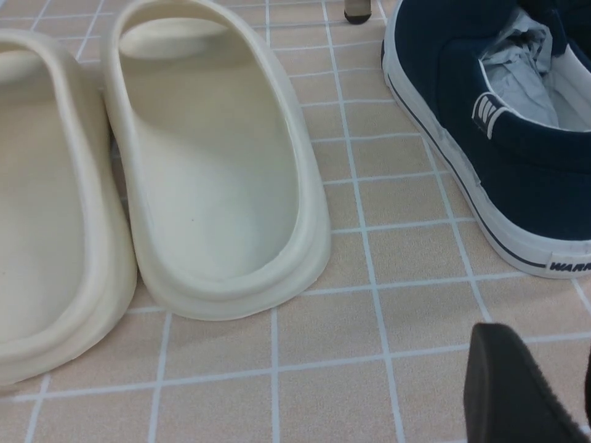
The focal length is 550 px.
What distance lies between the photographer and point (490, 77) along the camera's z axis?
360 millimetres

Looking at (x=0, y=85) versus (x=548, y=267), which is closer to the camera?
(x=548, y=267)

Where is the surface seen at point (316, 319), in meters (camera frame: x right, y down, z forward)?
(0.012, 0.057, 0.321)

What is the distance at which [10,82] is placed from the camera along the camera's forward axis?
40.5 cm

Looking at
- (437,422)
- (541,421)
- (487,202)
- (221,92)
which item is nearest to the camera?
(541,421)

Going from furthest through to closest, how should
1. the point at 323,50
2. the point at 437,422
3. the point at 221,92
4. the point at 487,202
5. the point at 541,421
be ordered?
the point at 323,50, the point at 221,92, the point at 487,202, the point at 437,422, the point at 541,421

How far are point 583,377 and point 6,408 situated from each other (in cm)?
29.9

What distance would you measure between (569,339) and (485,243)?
0.260 feet

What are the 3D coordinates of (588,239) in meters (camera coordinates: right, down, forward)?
(0.165, 0.010, 0.304)

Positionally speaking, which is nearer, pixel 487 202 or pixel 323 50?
pixel 487 202

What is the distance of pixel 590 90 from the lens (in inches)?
12.46

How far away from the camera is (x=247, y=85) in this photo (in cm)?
41.8

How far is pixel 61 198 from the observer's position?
0.375 m

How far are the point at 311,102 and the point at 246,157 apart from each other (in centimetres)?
12.1

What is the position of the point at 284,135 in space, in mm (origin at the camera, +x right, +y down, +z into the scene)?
(-7, -56, 363)

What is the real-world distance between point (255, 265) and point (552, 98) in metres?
0.223

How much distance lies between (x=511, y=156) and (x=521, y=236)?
5.1cm

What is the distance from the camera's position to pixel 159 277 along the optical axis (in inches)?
12.53

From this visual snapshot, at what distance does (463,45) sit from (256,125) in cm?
15.0

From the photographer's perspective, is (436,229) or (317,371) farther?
(436,229)

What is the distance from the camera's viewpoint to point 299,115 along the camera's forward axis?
376mm

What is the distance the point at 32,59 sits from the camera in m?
0.406

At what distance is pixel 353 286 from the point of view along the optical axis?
336 mm
